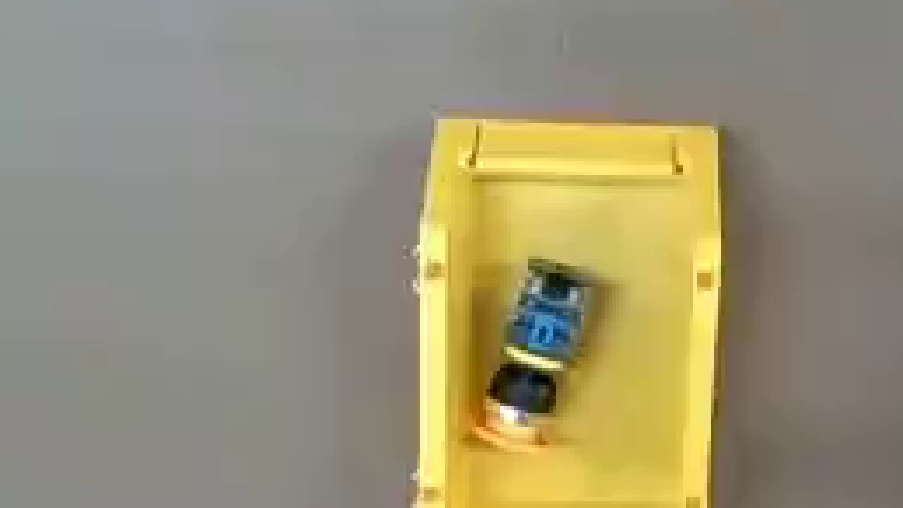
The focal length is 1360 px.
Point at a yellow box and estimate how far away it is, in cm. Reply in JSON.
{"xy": [635, 492], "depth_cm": 60.3}
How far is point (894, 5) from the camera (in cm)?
56.0
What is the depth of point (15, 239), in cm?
57.9
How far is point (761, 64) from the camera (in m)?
0.565
